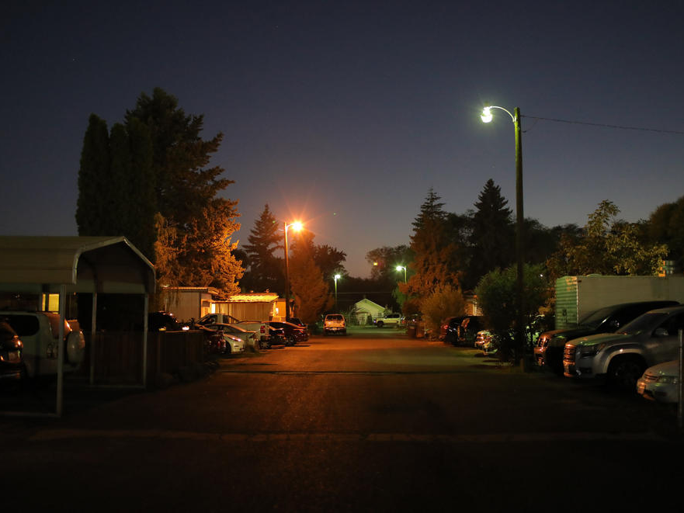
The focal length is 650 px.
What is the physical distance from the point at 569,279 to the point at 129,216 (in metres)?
14.5

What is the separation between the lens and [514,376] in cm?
1756

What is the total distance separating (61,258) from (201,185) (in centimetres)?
3124

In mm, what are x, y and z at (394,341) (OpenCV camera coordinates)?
(3173, 5208, 39274)

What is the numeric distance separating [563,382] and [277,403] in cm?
751

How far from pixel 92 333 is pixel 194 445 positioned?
304 inches

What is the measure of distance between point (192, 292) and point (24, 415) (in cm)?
2670

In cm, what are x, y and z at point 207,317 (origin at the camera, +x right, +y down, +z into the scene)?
(-684, 313, 3306)

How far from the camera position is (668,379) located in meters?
9.91

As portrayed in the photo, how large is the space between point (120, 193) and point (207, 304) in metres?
21.0

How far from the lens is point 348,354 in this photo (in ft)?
87.4

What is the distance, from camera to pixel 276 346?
33.9 m

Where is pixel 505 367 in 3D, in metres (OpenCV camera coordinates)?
(5.09, 3.45, 19.92)

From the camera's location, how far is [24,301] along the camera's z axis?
89.1 ft

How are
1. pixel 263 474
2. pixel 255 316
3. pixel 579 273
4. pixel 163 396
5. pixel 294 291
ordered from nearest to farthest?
pixel 263 474 < pixel 163 396 < pixel 579 273 < pixel 255 316 < pixel 294 291

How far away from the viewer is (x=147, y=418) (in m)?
10.6

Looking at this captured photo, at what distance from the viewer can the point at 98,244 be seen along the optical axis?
11.1 meters

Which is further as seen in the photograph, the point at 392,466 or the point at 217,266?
the point at 217,266

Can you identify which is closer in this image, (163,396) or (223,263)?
(163,396)

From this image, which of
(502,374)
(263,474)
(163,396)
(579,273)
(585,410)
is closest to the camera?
(263,474)

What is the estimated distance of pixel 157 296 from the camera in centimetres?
2842

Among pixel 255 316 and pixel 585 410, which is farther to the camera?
pixel 255 316

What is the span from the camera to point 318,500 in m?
6.11
